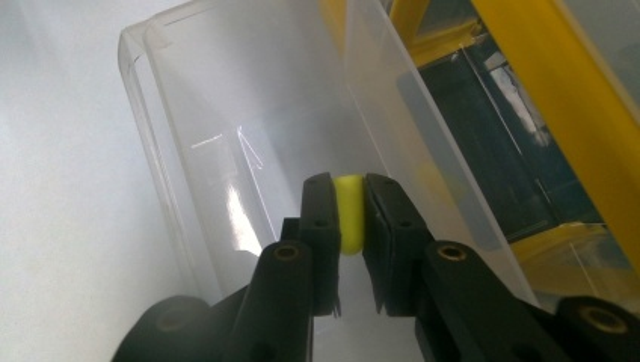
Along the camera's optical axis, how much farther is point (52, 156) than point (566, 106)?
about 121 millimetres
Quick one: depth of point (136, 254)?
about 180 millimetres
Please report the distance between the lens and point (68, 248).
about 181 millimetres
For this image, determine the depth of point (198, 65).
about 205 millimetres
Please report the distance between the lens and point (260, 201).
about 185 millimetres
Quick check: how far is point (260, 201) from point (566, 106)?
about 146 millimetres
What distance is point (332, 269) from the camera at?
about 78 millimetres
